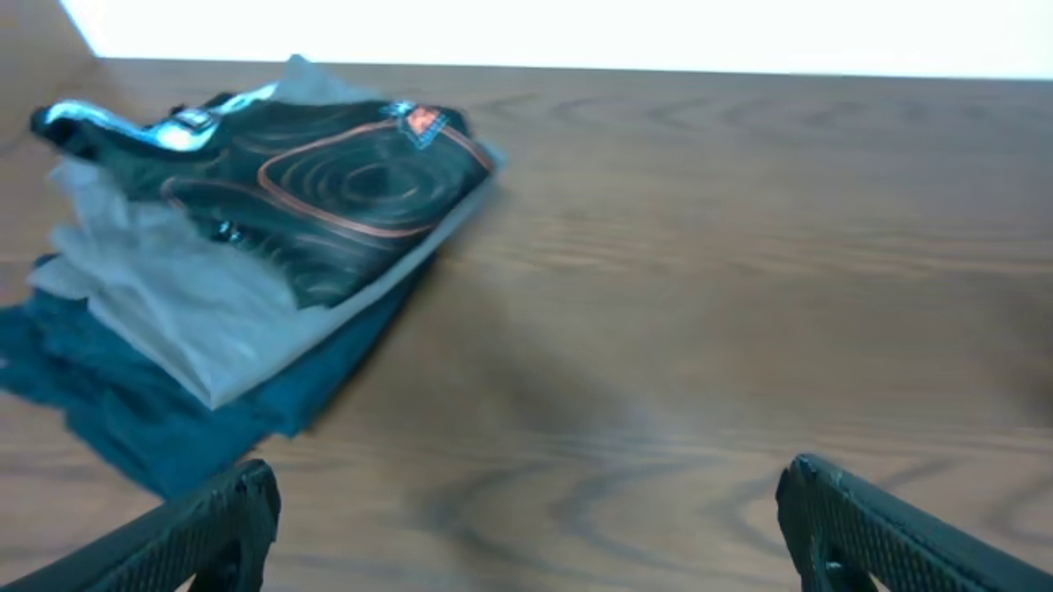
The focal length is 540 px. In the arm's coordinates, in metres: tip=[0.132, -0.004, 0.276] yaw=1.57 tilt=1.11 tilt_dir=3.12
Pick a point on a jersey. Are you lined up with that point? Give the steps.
Jersey: at (329, 181)
Spot straight below the gripper: below the picture
Error right in the picture ≈ -0.135 m
Error up in the picture ≈ 0.258 m
Picture right, in the arm's axes = (cos(yaw), sin(yaw)) = (cos(1.57), sin(1.57)) = (0.001, 1.000)
Picture up, in the arm's axes = (-sin(yaw), cos(yaw)) = (-1.000, 0.001)
Move = error right · picture right + error up · picture up = -0.135 · (0.001, 1.000) + 0.258 · (-1.000, 0.001) = (-0.258, -0.135) m
Target = tip + move = (0.132, -0.004) + (-0.258, -0.135) = (-0.126, -0.139) m
Length of the move = √((-0.258)² + (-0.135)²) = 0.291 m
Lined up (within 0.02 m)? 0.291 ≥ 0.02, so no
